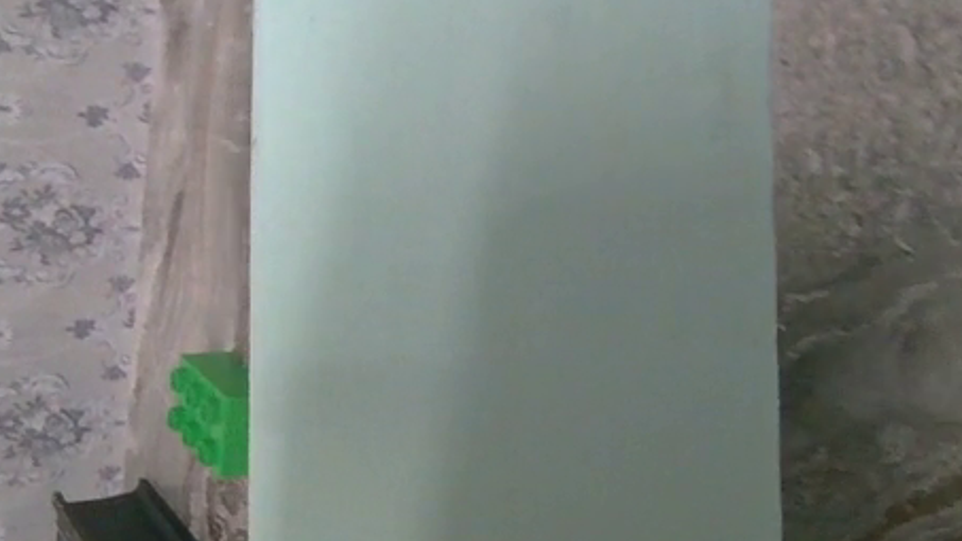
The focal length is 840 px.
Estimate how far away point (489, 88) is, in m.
0.063
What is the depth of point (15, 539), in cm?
46.1
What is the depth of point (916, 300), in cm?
13.0
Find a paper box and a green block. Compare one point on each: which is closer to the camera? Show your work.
Paper box: at (510, 340), depth ≈ 6.3 cm
Green block: at (211, 412), depth ≈ 30.0 cm
Depths: 6.3 < 30.0
Closer: paper box
